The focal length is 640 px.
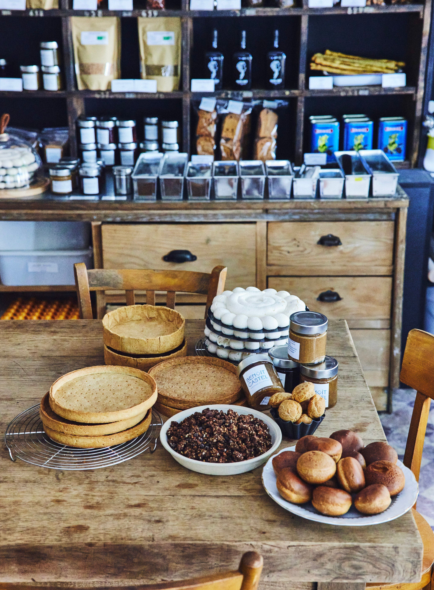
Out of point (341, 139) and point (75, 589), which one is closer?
point (75, 589)

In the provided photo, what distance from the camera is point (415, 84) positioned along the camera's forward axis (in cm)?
278

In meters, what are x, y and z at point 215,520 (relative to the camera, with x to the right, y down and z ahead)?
(0.00, 0.38, 1.08)

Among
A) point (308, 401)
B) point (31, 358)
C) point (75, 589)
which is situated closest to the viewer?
point (75, 589)

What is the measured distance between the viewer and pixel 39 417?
1385mm

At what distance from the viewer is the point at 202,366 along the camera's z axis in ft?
5.04

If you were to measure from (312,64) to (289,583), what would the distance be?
233cm

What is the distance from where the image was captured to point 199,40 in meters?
3.00

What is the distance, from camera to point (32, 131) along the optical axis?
303cm

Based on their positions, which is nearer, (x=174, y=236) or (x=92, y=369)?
(x=92, y=369)

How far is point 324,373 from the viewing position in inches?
52.9

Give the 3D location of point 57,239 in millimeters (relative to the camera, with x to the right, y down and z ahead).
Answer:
(-696, -243, 2802)

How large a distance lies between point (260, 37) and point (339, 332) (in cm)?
177

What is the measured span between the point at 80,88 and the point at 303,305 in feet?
5.57

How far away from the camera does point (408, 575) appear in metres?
1.02

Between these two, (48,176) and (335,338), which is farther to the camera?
(48,176)

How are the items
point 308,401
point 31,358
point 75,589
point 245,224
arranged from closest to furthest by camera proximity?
point 75,589
point 308,401
point 31,358
point 245,224

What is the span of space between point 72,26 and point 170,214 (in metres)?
0.93

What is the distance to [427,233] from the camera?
109 inches

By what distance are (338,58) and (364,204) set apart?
0.74 m

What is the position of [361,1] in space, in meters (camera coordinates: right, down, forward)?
(0.60, -1.22, 2.67)

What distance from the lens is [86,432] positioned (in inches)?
48.4

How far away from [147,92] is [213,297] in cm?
122
